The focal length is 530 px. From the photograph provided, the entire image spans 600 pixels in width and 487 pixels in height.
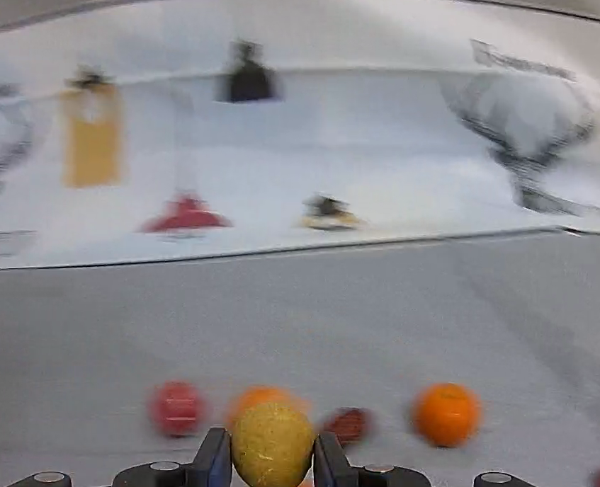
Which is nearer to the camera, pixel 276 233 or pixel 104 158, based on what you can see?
pixel 276 233

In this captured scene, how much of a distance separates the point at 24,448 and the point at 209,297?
18.1cm

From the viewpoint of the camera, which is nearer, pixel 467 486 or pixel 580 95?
pixel 467 486

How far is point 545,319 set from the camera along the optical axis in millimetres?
365

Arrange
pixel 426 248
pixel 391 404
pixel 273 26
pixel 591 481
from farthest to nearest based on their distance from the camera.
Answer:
pixel 273 26, pixel 426 248, pixel 391 404, pixel 591 481

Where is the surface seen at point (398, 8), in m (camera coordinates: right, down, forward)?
(0.100, -0.241, 0.497)

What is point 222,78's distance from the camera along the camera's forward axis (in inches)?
20.30

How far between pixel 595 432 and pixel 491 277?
170mm

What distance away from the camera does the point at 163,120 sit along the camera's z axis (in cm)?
52.7

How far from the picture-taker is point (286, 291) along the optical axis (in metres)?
0.406

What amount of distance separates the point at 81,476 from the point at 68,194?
34.6 centimetres

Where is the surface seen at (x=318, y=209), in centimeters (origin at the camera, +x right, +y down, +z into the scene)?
(1.8, -3.3, 51.5)

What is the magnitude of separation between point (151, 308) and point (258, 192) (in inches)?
7.23

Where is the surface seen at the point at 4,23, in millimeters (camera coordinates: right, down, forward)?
(-321, -260, 491)

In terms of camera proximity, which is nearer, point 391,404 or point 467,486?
point 467,486

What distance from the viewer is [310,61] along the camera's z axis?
1.677ft

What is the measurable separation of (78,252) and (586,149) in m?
0.545

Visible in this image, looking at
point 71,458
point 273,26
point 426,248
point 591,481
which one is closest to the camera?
point 591,481

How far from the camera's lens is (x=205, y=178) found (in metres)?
0.529

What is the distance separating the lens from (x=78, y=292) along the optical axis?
0.409 metres

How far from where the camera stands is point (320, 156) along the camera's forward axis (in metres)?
0.538

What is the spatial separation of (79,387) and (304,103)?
0.347m

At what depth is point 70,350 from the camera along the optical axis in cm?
34.6
